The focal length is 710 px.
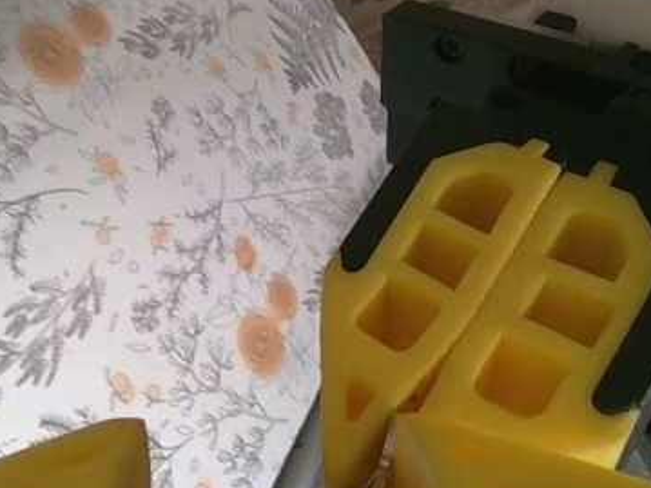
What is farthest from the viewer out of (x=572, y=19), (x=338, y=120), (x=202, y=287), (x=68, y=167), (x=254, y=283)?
(x=338, y=120)

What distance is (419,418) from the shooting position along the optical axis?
89 millimetres

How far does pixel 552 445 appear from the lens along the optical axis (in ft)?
0.326

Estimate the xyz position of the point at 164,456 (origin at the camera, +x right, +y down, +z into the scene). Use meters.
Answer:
(-0.078, 0.101, 0.341)

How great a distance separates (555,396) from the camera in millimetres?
102

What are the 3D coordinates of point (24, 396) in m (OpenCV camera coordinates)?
(-0.127, 0.064, 0.292)

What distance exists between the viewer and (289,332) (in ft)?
1.465

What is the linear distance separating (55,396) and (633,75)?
26.4cm

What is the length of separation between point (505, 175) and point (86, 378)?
25.4cm

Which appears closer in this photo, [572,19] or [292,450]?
[572,19]

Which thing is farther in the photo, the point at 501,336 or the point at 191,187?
the point at 191,187

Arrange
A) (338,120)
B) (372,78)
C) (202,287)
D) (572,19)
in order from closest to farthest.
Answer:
(572,19)
(202,287)
(338,120)
(372,78)

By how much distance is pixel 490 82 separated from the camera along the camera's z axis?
14.0 centimetres

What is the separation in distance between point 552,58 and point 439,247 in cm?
4.3

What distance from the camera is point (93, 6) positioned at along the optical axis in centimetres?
39.5

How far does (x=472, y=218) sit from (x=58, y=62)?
305 millimetres

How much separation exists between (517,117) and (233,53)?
39.9 centimetres

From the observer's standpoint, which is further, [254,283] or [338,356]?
[254,283]

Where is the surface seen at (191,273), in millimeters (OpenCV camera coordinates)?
(-76, 16, 394)

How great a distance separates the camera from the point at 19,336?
0.297m

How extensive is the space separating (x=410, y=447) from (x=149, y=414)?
0.279 meters

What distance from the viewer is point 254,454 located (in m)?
0.390

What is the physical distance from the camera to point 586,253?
0.116 metres
